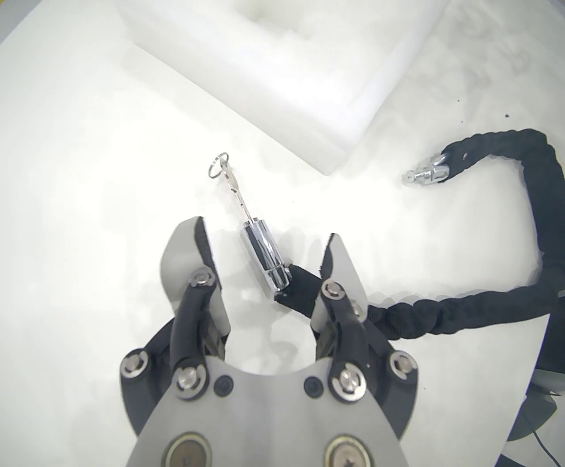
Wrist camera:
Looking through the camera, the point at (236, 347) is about 14.7 cm away.
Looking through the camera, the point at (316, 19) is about 14.9 cm away.
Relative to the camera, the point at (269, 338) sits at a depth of 15.1 cm.
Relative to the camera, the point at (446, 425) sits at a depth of 16.2 cm.
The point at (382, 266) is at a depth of 16.9 cm.
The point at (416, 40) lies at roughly 15.2 cm from the camera.
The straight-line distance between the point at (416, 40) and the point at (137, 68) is 22.4 cm.
